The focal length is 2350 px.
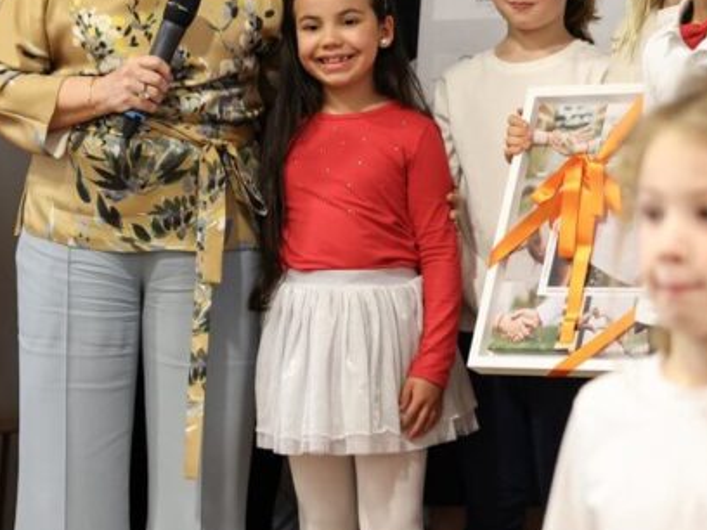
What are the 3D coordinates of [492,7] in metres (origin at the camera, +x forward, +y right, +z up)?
(4.69, 0.28, 0.51)

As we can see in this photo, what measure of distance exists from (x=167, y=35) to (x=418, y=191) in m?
0.52

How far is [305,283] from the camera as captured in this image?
4.09 meters

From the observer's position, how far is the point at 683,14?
12.2 feet

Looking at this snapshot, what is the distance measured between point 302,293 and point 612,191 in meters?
0.64

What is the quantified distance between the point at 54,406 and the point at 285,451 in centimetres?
43

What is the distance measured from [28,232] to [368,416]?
2.32 feet

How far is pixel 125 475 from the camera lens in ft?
13.8

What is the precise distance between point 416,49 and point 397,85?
68 cm

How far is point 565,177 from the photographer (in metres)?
3.76

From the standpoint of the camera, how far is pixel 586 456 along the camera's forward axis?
2.05m

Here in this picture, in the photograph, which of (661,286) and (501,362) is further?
(501,362)

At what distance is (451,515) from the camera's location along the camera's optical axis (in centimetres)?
486

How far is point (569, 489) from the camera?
207 cm

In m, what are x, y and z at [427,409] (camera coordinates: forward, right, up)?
(4.02, 0.13, -0.25)

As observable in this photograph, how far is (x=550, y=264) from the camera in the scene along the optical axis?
3.74 m

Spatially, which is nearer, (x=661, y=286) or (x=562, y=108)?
(x=661, y=286)

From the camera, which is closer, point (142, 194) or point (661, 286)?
point (661, 286)

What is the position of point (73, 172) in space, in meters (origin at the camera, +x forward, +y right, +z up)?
(4.13, -0.49, 0.16)

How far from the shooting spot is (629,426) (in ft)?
6.63

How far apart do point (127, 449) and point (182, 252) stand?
0.37 m
